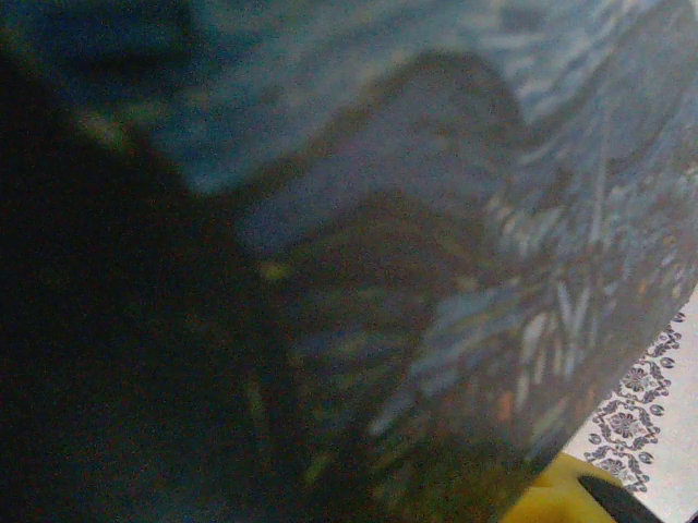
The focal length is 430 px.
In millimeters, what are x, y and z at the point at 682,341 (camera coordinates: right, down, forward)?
(421, 95, 524)

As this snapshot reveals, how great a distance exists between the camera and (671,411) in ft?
1.687

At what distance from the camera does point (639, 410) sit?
0.532 m

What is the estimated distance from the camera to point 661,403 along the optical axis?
1.711ft

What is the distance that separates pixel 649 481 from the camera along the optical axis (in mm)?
511

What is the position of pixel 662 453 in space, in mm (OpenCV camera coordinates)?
(385, 227, 510)

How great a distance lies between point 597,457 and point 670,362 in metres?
0.150

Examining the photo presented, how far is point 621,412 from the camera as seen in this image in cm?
54.3

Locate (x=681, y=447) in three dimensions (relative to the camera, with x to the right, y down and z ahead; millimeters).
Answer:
(401, 216, 502)

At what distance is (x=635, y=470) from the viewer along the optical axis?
0.521 meters

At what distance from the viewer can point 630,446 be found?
529mm

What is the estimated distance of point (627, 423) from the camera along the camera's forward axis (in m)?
0.535

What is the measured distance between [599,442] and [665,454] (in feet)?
0.224

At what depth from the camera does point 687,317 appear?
0.527 metres
